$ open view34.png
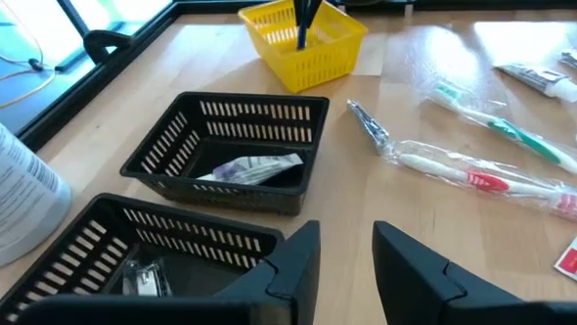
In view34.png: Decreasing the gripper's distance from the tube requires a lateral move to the right.
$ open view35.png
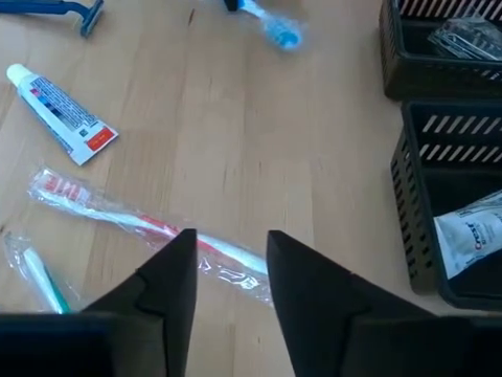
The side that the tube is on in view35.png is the left.
